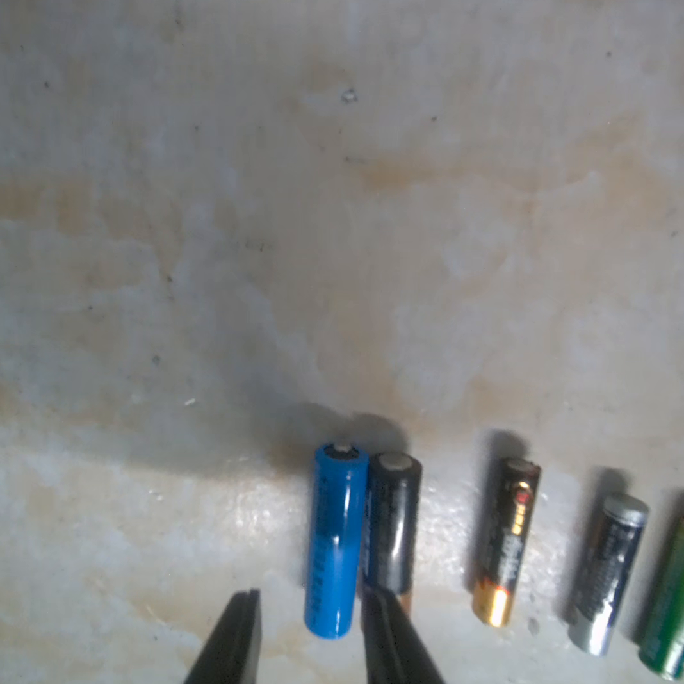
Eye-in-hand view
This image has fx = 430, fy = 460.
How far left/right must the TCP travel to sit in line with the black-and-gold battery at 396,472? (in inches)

0.7 inches right.

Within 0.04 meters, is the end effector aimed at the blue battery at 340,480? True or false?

True.

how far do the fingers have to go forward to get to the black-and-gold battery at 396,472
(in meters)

0.022 meters.

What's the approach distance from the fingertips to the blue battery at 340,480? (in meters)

0.020 meters.

